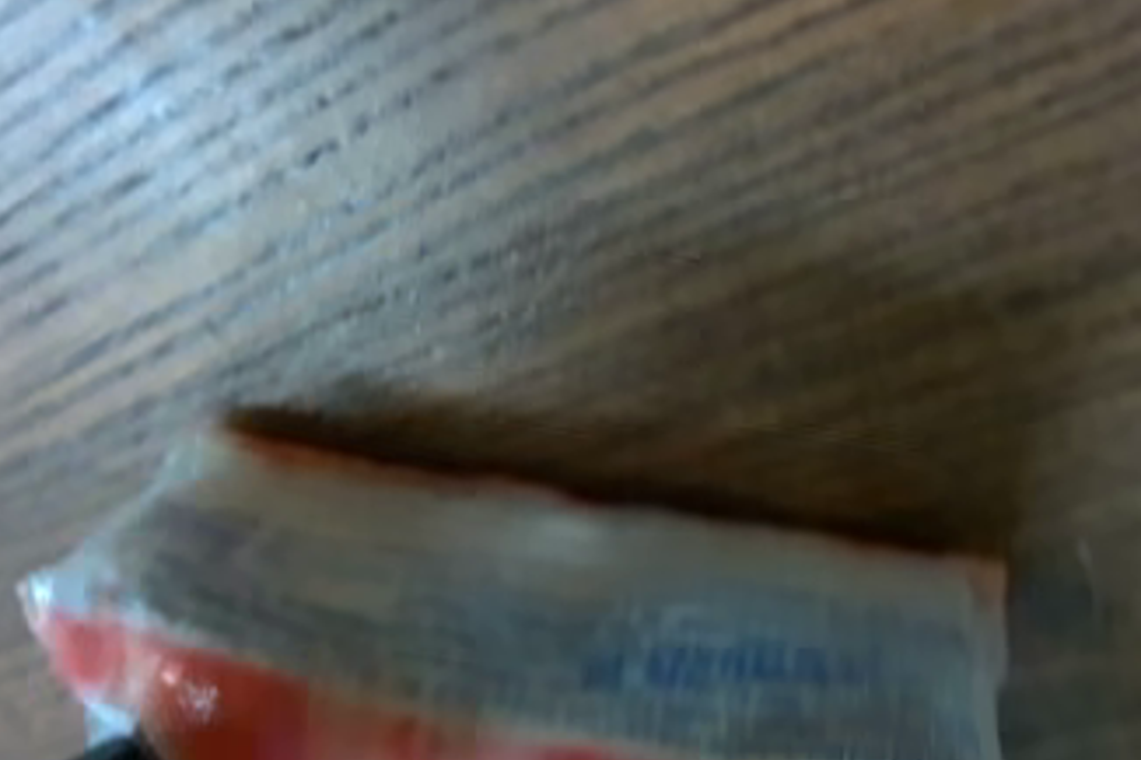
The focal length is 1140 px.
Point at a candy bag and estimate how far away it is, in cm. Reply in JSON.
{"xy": [572, 737], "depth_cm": 7.7}
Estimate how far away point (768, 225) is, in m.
0.088
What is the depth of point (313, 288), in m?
0.098
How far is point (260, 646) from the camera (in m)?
0.082
